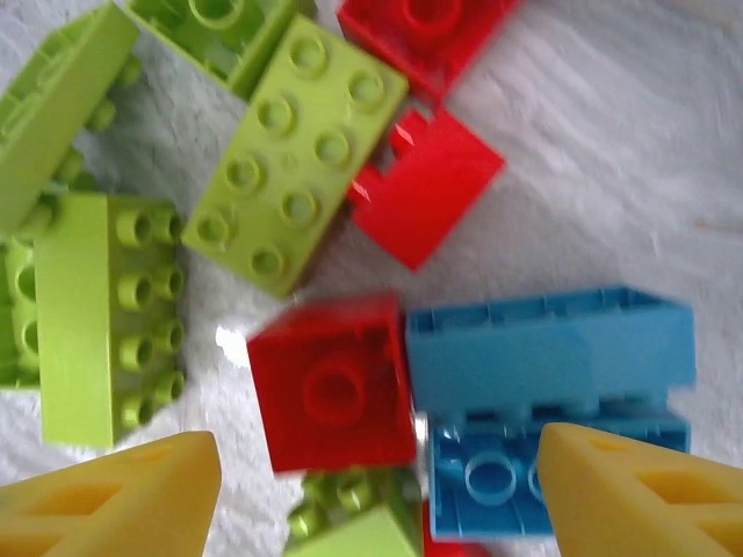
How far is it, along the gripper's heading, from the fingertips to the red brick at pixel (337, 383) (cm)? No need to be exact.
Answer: 1cm
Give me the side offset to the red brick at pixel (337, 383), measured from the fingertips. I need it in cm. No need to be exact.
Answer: left: 1cm
